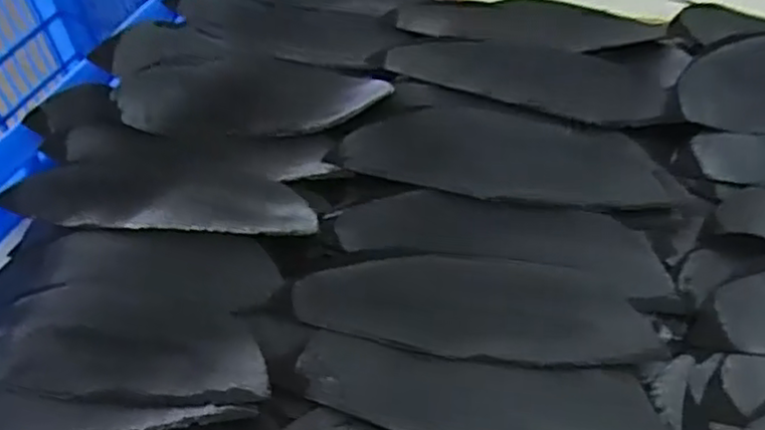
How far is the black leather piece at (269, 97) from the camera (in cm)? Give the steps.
Endpoints: (114, 91), (393, 91)
Actual size ≈ 13.7 cm
Size in the image = 393 − 114 = 279 px
Focal length ≈ 700 px
Depth = focal length × actual size ÷ size in the image = 700 × 13.7 ÷ 279 = 34.4 cm
